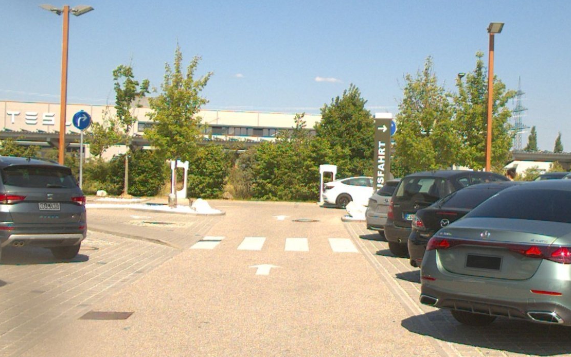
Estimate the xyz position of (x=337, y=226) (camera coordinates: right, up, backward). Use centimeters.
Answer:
(142, -123, -2247)

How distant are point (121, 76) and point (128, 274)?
92.8 feet

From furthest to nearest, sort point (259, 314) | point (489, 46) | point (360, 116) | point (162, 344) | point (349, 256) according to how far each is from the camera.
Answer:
point (360, 116) → point (489, 46) → point (349, 256) → point (259, 314) → point (162, 344)

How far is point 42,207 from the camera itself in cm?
1326

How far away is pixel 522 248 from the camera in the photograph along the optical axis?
7.07 m

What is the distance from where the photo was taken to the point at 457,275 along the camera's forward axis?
7.56 metres

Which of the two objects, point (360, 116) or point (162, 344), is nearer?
point (162, 344)

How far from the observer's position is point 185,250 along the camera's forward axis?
55.5 feet

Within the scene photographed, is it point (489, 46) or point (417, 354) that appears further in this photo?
point (489, 46)

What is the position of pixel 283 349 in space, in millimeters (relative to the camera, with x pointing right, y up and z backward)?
(-21, -1444, -7379)

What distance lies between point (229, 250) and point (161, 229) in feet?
17.5

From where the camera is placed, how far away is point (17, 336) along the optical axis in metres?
7.95

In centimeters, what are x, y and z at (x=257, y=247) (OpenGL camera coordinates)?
(-56, -136, -1721)

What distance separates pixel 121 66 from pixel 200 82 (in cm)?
1359

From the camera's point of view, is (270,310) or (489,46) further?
(489,46)

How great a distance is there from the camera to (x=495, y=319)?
28.0ft

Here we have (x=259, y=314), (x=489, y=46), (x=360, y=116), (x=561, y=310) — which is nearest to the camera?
(x=561, y=310)

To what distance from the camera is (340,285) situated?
11.3m

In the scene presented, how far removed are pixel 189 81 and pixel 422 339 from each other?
20.5 meters

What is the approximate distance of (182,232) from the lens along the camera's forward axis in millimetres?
20984

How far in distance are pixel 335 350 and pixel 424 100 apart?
67.8ft

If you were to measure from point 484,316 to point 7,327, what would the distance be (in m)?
4.78

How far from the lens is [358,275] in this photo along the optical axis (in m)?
12.5
